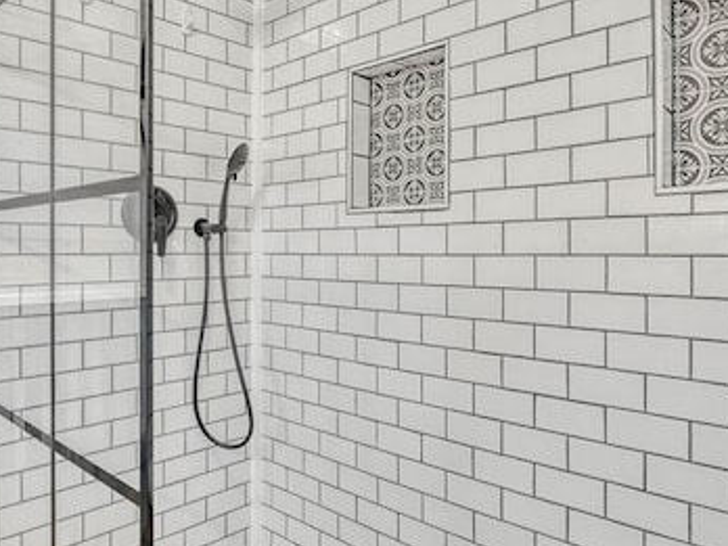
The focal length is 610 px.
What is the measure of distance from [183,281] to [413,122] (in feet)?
3.36

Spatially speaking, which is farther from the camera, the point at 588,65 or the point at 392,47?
the point at 392,47

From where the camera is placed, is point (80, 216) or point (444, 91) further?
point (444, 91)

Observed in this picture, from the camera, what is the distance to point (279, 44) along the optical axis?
2.42m

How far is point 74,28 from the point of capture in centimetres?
131

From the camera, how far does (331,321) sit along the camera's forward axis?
2.26 meters

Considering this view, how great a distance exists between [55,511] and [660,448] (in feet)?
4.72

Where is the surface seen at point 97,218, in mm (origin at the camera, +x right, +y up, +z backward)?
(-566, 116, -1254)

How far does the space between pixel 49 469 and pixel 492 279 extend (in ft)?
4.16

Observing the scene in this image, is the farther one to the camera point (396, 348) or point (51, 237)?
point (396, 348)

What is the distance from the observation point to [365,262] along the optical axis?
84.4 inches

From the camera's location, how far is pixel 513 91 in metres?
1.73

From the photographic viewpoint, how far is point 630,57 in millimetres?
1514

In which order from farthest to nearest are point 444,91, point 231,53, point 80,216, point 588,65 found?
point 231,53
point 444,91
point 588,65
point 80,216

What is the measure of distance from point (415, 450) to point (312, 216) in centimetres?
93

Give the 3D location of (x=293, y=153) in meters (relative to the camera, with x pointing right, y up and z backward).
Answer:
(-0.28, 0.47, -2.37)

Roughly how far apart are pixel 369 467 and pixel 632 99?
1435mm

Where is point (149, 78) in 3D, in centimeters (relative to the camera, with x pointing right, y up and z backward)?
(-39, 35, -106)

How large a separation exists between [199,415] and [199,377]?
0.14 meters

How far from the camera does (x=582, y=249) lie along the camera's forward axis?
1.62m

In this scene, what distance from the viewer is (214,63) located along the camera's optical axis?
7.69 ft

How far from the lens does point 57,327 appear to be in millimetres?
1395

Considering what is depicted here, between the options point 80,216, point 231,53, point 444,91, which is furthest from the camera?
point 231,53
